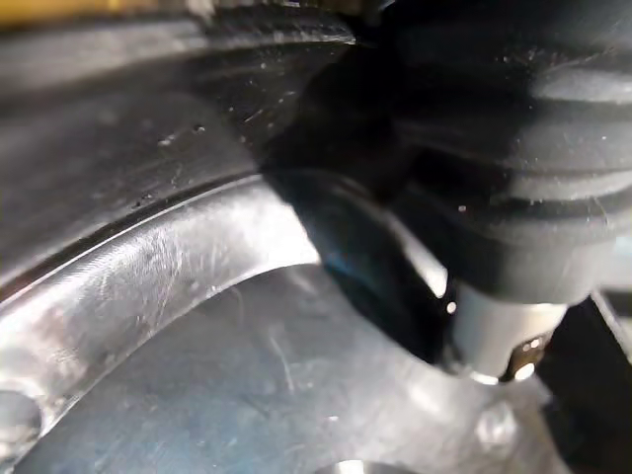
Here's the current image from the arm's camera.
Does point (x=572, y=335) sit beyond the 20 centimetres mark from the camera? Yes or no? No.
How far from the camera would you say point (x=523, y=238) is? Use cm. Around 8.1 centimetres.
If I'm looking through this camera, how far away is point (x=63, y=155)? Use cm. Somewhere near 8.0 centimetres.
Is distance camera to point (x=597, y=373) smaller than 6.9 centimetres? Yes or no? No.
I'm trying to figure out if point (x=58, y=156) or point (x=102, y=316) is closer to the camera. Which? Pretty sure it's point (x=58, y=156).
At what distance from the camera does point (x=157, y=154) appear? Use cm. Somewhere near 9.6 centimetres.
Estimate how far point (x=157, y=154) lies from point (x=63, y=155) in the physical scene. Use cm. About 2.3 centimetres, straight-line.
